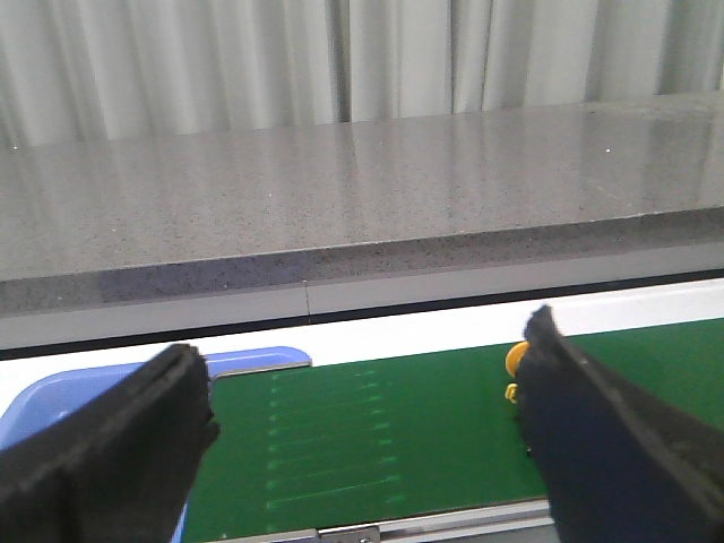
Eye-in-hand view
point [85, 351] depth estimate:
0.619 m
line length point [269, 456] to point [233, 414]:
0.053 m
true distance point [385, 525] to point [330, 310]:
0.342 m
